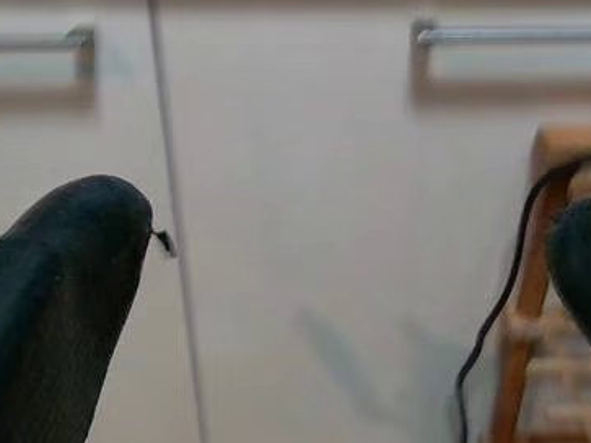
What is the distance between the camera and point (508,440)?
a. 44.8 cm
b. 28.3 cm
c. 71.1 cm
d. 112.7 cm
c
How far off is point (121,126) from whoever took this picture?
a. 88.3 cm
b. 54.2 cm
b
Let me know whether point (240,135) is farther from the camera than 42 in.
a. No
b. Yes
a
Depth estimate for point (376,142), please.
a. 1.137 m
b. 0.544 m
b
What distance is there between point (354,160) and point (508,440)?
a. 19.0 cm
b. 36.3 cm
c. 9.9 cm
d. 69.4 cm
b
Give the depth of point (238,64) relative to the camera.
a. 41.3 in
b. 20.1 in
b
